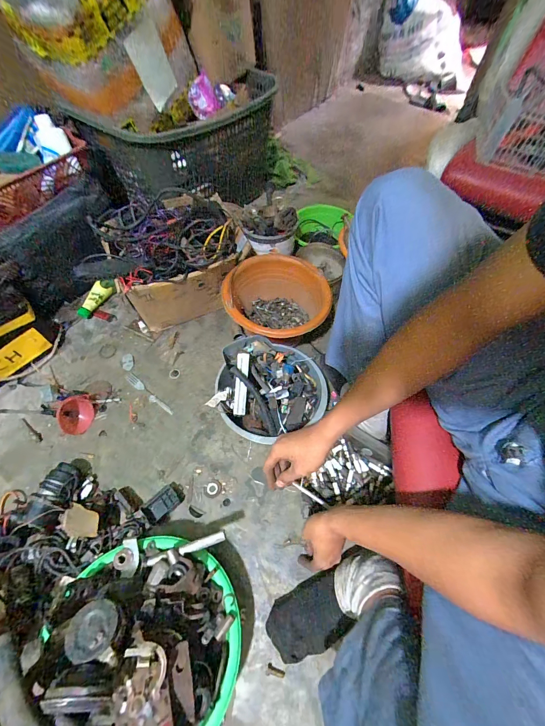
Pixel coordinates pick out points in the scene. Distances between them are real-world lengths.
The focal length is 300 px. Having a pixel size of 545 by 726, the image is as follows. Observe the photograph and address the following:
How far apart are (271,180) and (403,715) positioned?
148.8cm

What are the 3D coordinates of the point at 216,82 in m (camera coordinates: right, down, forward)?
(-0.156, -0.784, 0.840)

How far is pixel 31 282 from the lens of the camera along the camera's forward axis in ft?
2.462

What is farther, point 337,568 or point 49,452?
point 49,452

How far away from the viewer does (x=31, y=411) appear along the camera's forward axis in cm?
71.1

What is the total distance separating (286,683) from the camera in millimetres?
496

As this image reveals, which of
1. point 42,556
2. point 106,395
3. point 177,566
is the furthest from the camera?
point 106,395

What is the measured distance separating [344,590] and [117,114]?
3.755 ft

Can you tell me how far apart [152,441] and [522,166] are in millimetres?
1291

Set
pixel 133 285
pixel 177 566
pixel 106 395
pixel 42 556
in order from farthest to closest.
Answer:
1. pixel 106 395
2. pixel 133 285
3. pixel 42 556
4. pixel 177 566

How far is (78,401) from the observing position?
0.701 metres

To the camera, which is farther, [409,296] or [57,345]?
[57,345]

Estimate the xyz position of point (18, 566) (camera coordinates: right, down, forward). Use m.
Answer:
(-0.423, 0.339, 0.500)

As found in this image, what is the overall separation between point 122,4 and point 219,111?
303 mm

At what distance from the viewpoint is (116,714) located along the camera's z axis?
348 mm

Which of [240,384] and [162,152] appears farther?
[162,152]

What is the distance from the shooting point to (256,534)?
603 mm

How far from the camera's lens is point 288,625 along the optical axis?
50.6 cm

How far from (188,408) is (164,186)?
2.218ft

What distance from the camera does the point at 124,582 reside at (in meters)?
0.443

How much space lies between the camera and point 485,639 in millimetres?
280

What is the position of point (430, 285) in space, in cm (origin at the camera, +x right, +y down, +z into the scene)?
(23.7, -11.7, 45.2)

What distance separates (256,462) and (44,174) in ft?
2.683
